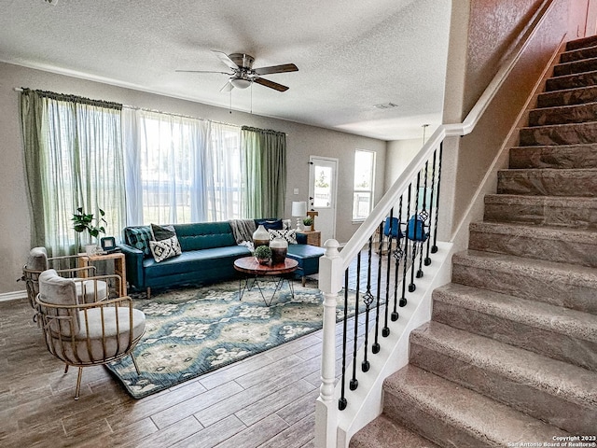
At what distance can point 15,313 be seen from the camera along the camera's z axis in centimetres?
369

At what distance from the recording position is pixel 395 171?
30.2 feet

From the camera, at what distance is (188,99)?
532cm

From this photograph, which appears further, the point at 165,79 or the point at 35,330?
the point at 165,79

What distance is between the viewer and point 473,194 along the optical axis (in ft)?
7.64

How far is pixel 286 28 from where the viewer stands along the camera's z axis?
2.90m

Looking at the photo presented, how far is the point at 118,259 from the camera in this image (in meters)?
4.32

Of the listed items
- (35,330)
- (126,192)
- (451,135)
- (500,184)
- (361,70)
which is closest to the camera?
(451,135)

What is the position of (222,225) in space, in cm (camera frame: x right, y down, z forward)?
(-129, 2, 562)

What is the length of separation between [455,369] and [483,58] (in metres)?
2.01

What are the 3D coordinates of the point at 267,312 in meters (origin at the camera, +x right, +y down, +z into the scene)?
(-0.36, 1.02, 3.84)

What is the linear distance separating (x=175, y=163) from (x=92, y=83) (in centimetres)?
147

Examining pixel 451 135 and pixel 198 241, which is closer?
pixel 451 135

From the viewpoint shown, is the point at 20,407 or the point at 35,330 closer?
the point at 20,407

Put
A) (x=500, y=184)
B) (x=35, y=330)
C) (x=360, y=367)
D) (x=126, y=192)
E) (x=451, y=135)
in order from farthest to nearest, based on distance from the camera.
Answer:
(x=126, y=192), (x=35, y=330), (x=500, y=184), (x=451, y=135), (x=360, y=367)

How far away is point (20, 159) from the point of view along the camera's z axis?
402 cm

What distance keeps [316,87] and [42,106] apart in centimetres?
344

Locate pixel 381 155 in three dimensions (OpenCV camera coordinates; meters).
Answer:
(2.31, -1.92, 9.29)

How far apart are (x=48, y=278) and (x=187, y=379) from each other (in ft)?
3.89

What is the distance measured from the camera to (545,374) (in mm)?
1425

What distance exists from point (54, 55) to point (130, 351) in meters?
3.35

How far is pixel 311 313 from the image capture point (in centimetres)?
385

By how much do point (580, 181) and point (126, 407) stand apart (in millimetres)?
3330
